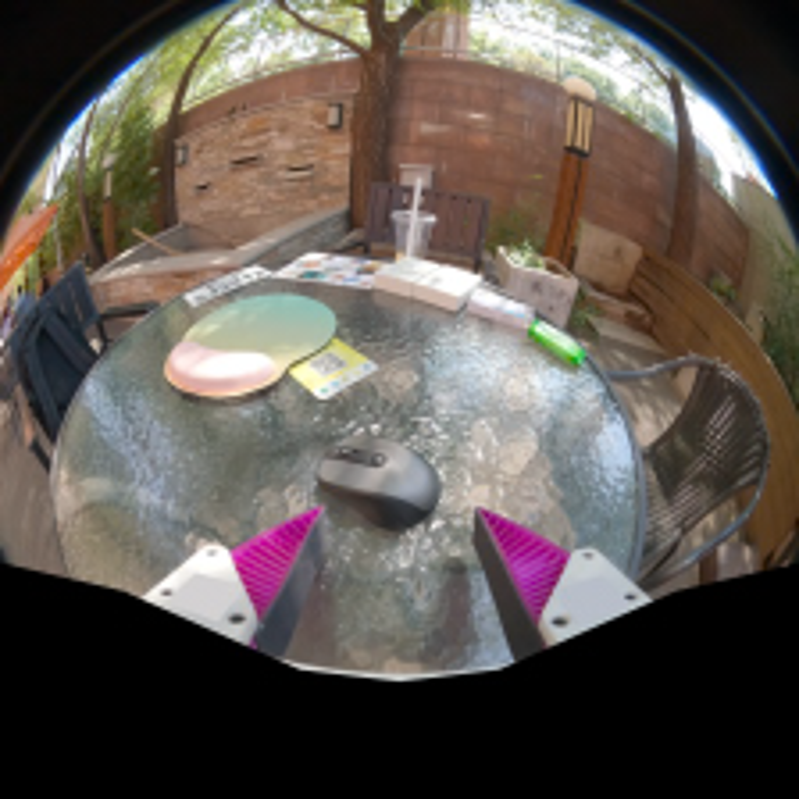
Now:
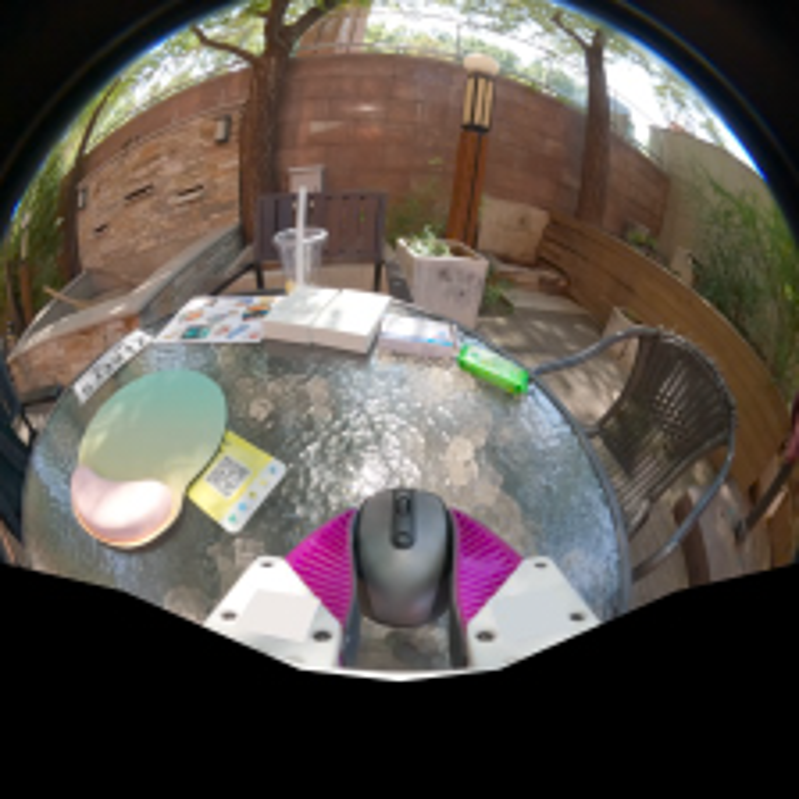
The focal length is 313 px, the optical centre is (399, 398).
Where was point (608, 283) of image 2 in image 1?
[688, 327]
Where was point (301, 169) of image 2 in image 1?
[412, 166]
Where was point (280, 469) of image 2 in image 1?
[372, 367]
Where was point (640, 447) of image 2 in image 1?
[683, 475]
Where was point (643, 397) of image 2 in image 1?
[694, 426]
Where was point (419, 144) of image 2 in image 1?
[525, 160]
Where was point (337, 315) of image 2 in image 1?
[437, 281]
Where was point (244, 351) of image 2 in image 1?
[354, 293]
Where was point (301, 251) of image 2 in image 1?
[413, 229]
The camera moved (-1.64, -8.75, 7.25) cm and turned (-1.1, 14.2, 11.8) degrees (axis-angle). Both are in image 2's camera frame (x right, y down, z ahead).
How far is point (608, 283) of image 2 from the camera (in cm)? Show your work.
Same point in image 1: (688, 327)
Lens distortion: too large to triangulate
Depth by eye ≈ 222.8 cm
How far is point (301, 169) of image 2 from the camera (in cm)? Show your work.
Same point in image 1: (412, 166)
Lens distortion: too large to triangulate
Depth by eye ≈ 224.0 cm
